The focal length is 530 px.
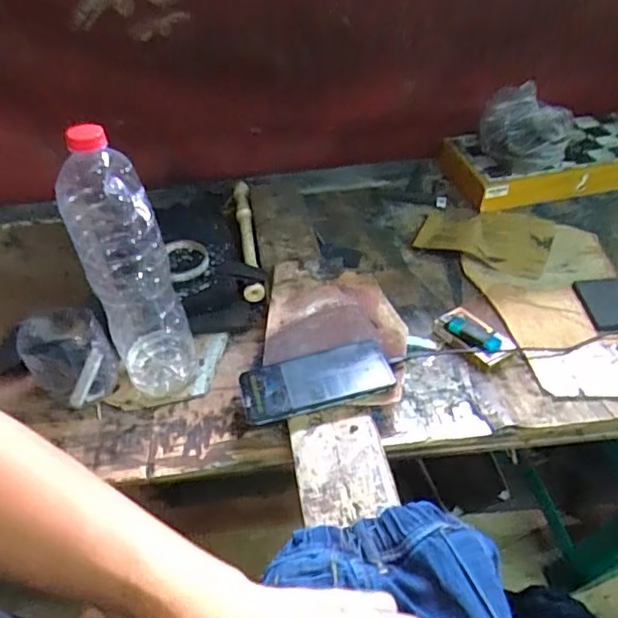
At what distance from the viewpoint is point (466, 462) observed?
1.315 meters

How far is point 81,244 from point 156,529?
0.999 feet

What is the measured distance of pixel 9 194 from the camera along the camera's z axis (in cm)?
113.7

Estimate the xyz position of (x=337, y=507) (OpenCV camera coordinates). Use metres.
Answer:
(0.027, 0.193, 0.514)

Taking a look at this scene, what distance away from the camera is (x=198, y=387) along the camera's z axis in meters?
0.660

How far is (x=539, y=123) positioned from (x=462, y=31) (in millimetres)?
213

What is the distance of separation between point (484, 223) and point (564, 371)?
317 millimetres

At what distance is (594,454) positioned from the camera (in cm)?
124.6

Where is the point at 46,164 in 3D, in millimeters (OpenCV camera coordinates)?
(-538, -296, 1084)

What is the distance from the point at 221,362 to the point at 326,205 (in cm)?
40.5

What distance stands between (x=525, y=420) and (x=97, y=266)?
503 millimetres

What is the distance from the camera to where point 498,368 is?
0.661m

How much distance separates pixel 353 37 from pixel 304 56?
3.52 inches

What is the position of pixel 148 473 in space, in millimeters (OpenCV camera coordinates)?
(-175, 180, 579)

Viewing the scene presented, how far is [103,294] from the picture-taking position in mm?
556

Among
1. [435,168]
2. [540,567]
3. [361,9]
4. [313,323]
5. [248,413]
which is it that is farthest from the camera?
[540,567]

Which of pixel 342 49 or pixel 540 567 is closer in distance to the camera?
pixel 342 49

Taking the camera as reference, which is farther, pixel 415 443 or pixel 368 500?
pixel 415 443

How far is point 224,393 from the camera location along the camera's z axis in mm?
653

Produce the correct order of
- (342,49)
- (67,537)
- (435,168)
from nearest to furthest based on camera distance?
1. (67,537)
2. (342,49)
3. (435,168)

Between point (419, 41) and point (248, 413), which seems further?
point (419, 41)

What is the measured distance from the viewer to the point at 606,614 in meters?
1.231

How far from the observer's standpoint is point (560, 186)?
0.921 meters
